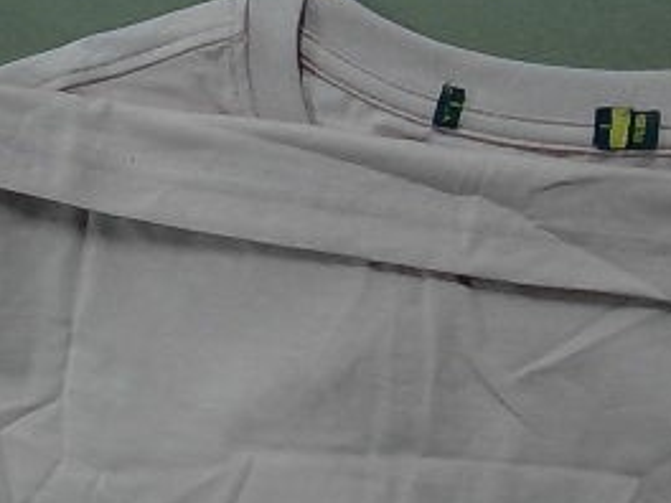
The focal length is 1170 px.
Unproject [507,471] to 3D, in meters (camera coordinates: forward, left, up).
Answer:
(0.349, -0.050, -0.065)

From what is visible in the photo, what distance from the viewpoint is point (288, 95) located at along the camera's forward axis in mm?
366

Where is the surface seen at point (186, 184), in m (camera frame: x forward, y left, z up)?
(0.370, 0.047, 0.021)

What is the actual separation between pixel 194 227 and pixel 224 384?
0.167 ft

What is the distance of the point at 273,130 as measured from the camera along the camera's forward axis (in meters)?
0.36

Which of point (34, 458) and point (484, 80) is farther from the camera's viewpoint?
point (34, 458)

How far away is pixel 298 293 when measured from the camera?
1.195ft

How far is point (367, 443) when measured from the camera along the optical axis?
35.8 centimetres

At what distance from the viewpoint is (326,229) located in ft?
1.18

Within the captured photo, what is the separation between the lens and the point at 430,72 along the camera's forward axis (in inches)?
14.06

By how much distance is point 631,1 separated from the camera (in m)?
0.34

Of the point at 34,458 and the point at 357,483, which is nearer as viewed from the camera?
the point at 357,483

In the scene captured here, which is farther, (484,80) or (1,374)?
(1,374)

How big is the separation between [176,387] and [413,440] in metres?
0.08

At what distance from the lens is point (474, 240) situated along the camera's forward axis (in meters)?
0.35

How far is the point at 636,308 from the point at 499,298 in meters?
0.04

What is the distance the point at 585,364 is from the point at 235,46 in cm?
14.4

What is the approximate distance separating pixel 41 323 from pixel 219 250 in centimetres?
6.7

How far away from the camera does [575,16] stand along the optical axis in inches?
13.72

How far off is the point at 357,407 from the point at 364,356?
16 millimetres

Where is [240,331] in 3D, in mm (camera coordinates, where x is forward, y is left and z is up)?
(368, 30, -25)
